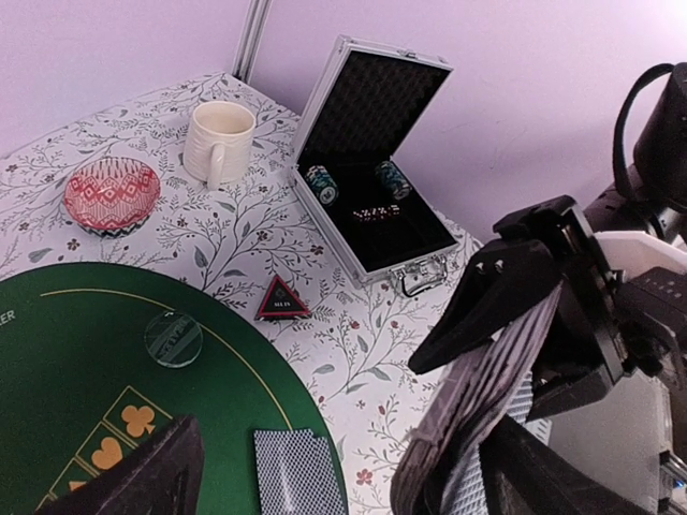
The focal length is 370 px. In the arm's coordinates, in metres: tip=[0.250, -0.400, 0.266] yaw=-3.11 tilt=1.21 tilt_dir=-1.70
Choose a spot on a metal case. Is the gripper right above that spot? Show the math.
Metal case: at (415, 274)
Spot straight below the gripper: (234, 489)
Gap right in the picture ≈ 0.213 m
Gap up in the picture ≈ 0.301 m
Picture right, in the arm's axes = (cos(yaw), sin(yaw)) = (cos(-3.11), sin(-3.11)) = (-1.000, -0.032)
Picture up, in the arm's axes = (-sin(yaw), cos(yaw)) = (0.032, -1.000)
Move = gap right × picture right + gap up × picture up = 0.213 × (-1.000, -0.032) + 0.301 × (0.032, -1.000) = (-0.203, -0.308) m
Goal = tip + move = (0.250, -0.400) + (-0.203, -0.308) = (0.047, -0.708) m
Distance to move = √((-0.203)² + (-0.308)²) = 0.369 m
Lined up (within 0.02 m)? 0.369 ≥ 0.02, so no
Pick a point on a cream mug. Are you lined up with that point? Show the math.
Cream mug: at (218, 145)
Spot straight below the gripper: (234, 489)
Gap right in the picture ≈ -0.097 m
Gap up in the picture ≈ 0.369 m
Picture right, in the arm's axes = (cos(yaw), sin(yaw)) = (cos(-3.11), sin(-3.11)) = (-1.000, -0.032)
Picture up, in the arm's axes = (-sin(yaw), cos(yaw)) = (0.032, -1.000)
Move = gap right × picture right + gap up × picture up = -0.097 × (-1.000, -0.032) + 0.369 × (0.032, -1.000) = (0.109, -0.366) m
Goal = tip + move = (0.250, -0.400) + (0.109, -0.366) = (0.359, -0.766) m
Distance to move = √(0.109² + (-0.366)²) = 0.382 m
Lined up (within 0.02 m)? 0.382 ≥ 0.02, so no
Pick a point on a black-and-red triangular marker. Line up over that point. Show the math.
Black-and-red triangular marker: at (282, 303)
Spot straight below the gripper: (234, 489)
Gap right in the picture ≈ 0.027 m
Gap up in the picture ≈ 0.207 m
Picture right, in the arm's axes = (cos(yaw), sin(yaw)) = (cos(-3.11), sin(-3.11)) = (-1.000, -0.032)
Picture up, in the arm's axes = (-sin(yaw), cos(yaw)) = (0.032, -1.000)
Move = gap right × picture right + gap up × picture up = 0.027 × (-1.000, -0.032) + 0.207 × (0.032, -1.000) = (-0.020, -0.208) m
Goal = tip + move = (0.250, -0.400) + (-0.020, -0.208) = (0.230, -0.608) m
Distance to move = √((-0.020)² + (-0.208)²) = 0.209 m
Lined up before the move (within 0.02 m)? 0.209 ≥ 0.02, so no
